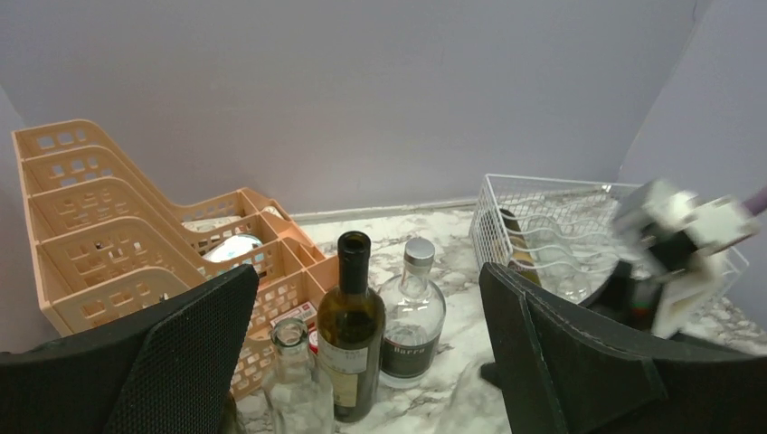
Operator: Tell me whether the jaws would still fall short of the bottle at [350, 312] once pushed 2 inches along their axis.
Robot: Yes.
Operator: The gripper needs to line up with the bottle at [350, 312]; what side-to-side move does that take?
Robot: 2.8 centimeters left.
